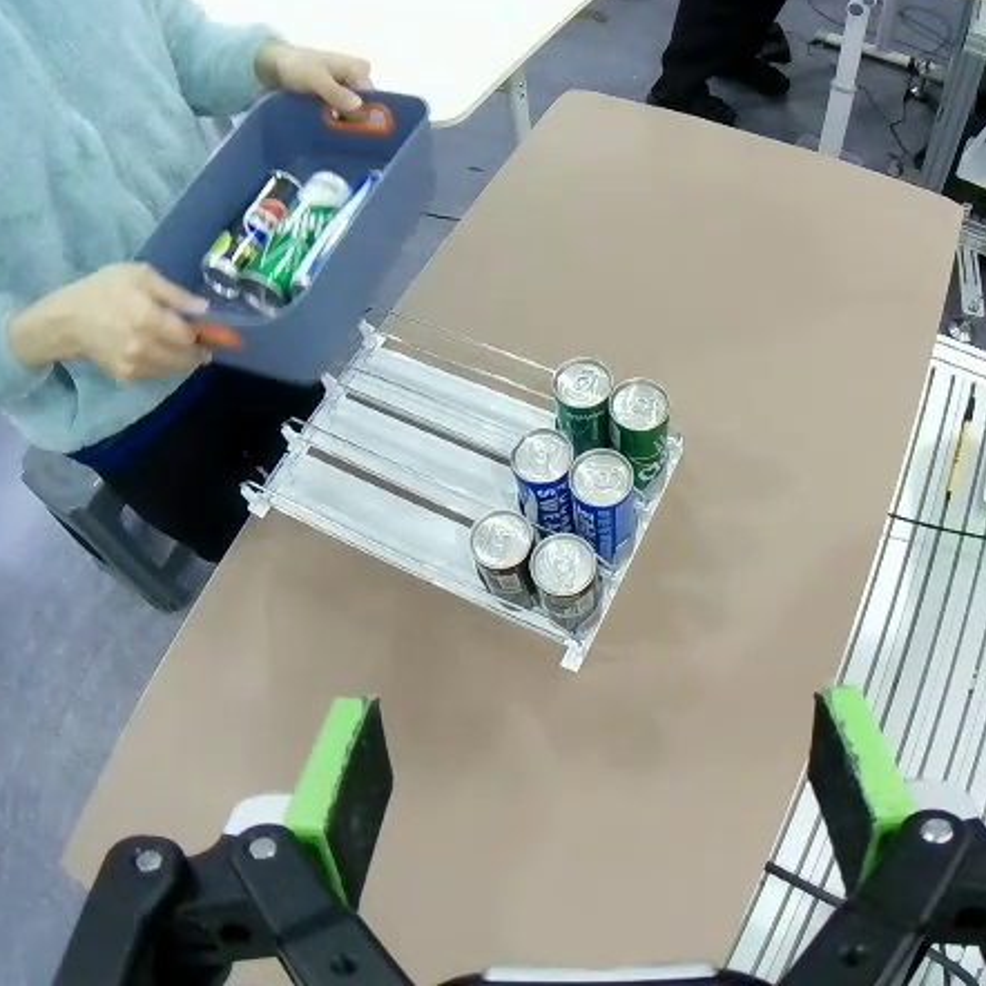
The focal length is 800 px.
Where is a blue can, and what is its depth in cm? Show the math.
Pixel: (605, 500)
Edge pixels: (574, 506), (634, 506)
Size in the image = 634 - 574 = 60 px
True size: about 5.0 cm
Distance = focal length * true size / size in the image = 800 * 5.0 / 60 = 66.7 cm
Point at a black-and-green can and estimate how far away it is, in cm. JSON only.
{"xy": [639, 407], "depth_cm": 66.6}
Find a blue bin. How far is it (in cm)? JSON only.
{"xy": [293, 137], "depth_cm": 74.1}
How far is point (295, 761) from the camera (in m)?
0.661
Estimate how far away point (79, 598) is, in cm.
165.4
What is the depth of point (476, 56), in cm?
117.3
